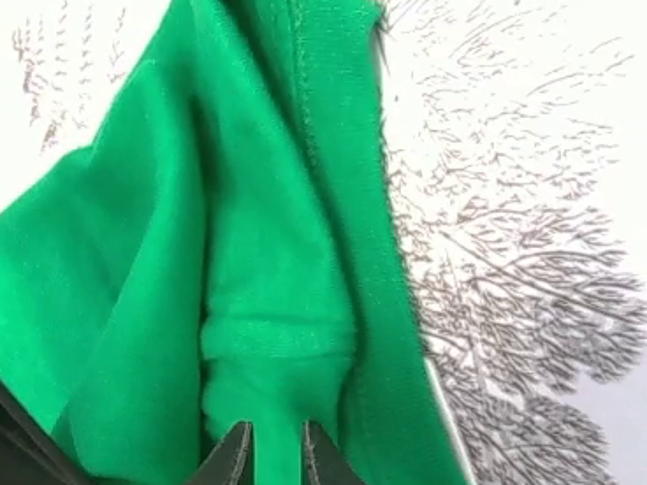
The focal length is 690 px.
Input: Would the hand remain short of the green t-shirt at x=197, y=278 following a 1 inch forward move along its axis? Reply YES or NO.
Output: YES
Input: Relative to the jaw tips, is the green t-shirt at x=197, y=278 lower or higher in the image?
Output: higher
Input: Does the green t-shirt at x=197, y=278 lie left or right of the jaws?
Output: left
